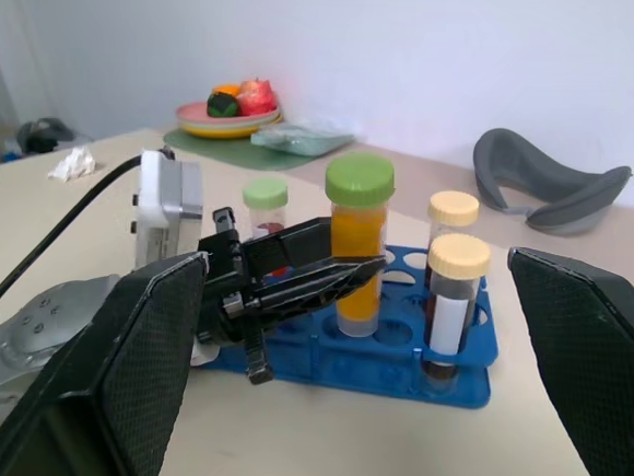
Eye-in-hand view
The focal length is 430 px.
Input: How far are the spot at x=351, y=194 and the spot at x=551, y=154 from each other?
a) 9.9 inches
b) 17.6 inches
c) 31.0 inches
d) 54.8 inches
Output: b)
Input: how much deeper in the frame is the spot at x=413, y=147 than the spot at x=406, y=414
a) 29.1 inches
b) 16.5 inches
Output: b)
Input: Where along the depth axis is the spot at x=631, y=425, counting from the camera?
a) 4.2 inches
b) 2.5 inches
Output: b)
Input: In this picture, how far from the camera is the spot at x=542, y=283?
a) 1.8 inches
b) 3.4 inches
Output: b)
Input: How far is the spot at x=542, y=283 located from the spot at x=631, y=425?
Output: 1.2 inches
